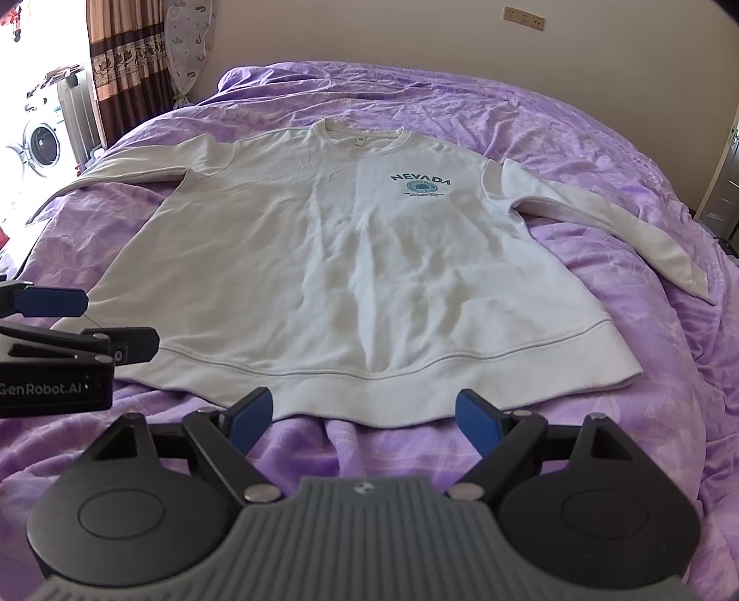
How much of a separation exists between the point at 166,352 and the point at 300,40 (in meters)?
2.083

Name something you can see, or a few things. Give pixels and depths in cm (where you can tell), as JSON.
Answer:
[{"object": "white long-sleeved sweatshirt", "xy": [360, 268], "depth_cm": 35.4}, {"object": "washing machine", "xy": [37, 144]}]

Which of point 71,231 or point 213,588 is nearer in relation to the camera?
point 213,588

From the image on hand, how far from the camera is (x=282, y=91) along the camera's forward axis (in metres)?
0.787

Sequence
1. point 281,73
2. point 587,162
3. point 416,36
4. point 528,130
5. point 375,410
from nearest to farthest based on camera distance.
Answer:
point 375,410
point 587,162
point 528,130
point 281,73
point 416,36

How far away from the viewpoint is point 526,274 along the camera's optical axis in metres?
0.329

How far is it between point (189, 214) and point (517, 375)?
0.409 metres

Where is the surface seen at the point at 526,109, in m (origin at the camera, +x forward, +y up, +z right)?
(0.903, 0.658, 0.528)

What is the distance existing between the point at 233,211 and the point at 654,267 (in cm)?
62.5

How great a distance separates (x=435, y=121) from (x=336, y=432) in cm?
74.7

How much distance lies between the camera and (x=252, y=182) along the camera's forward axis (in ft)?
1.577

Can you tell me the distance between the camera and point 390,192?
48.4cm

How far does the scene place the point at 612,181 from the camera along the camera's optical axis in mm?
563

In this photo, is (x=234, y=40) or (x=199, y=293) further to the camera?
(x=234, y=40)

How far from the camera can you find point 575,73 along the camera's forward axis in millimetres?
1424

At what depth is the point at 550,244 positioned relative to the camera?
370 millimetres

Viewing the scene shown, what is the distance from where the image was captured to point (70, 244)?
291 millimetres

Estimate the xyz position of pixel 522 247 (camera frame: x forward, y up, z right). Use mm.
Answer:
(381, 76, 189)
